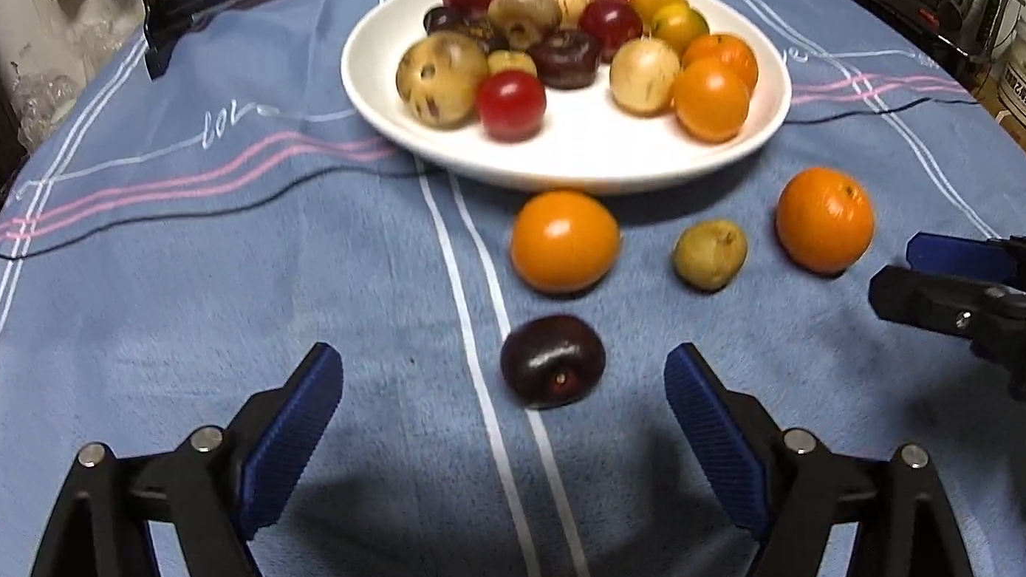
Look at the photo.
Disregarding distance from the camera, which is smaller: the tangerine at pixel (826, 219) or the small fruit at pixel (710, 254)?
small fruit
Compared to the small fruit at pixel (710, 254), which way vertically is the plum at pixel (552, 359) in the image, down or up?
down
Which direction, right or left, gets the plum at pixel (552, 359) over to the small fruit at pixel (710, 254)?
right
Direction check: does moving the tangerine at pixel (826, 219) to the plum at pixel (552, 359) mean going left or right in the image?
left
Suppose the fingers open to 5 centimetres. Is the plum at pixel (552, 359) too wide to slip between them? (yes/no)
No.
On screen, must the plum at pixel (552, 359) move down or up to reach the tangerine at pixel (826, 219)?
up
